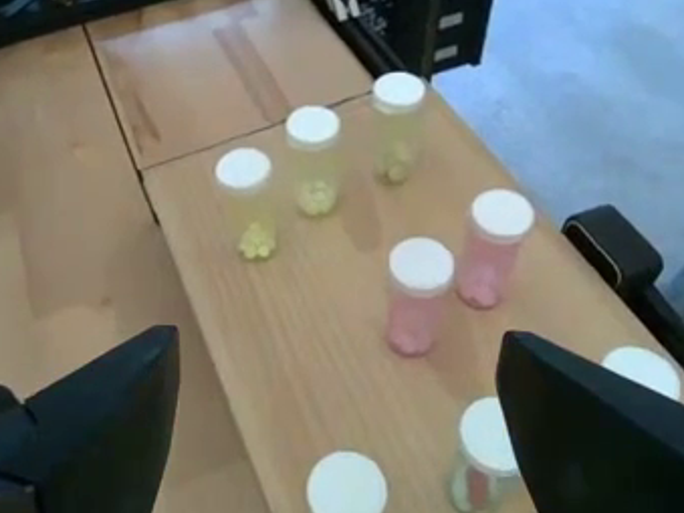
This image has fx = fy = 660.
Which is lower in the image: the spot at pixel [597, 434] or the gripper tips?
the spot at pixel [597, 434]
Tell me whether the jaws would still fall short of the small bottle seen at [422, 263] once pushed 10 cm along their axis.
yes
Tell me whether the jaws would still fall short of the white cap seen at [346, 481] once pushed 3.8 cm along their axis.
yes
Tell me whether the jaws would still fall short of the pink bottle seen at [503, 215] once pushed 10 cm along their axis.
yes
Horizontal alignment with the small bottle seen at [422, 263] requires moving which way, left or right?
right
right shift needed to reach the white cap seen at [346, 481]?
yes
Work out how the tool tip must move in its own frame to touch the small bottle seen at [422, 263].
right by 4.7 cm / down by 4.2 cm / forward by 15.5 cm
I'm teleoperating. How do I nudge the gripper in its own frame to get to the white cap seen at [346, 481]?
right by 1.1 cm / down by 9.1 cm / forward by 8.1 cm
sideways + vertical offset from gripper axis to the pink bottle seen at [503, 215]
right by 8.5 cm / down by 2.7 cm
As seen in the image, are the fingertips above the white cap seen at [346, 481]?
yes
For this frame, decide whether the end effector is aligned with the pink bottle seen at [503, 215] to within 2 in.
no
